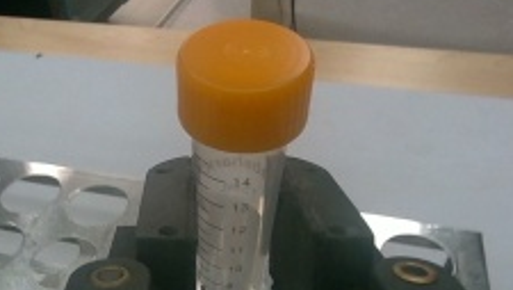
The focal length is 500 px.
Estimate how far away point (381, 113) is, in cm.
30.5
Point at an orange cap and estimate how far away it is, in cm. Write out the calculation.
Pixel: (247, 67)
Edges: (178, 86), (311, 86)
Span in pixels = 311 - 178 = 133 px
Physical span ≈ 1.7 cm
Depth = focal length × physical span / span in pixels = 500 × 1.7 / 133 = 6.4 cm
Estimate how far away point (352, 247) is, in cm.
7.4
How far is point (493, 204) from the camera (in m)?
0.24
